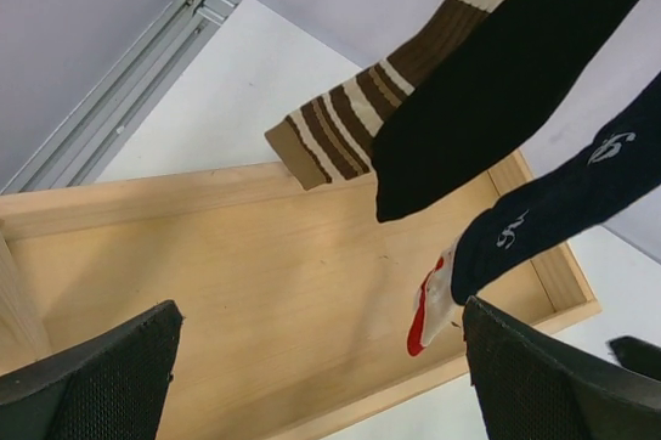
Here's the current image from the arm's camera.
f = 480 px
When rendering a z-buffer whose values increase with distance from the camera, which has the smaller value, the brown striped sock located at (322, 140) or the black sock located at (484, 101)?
the black sock
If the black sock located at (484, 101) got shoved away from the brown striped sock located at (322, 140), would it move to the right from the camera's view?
yes
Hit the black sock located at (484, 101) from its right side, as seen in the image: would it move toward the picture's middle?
yes
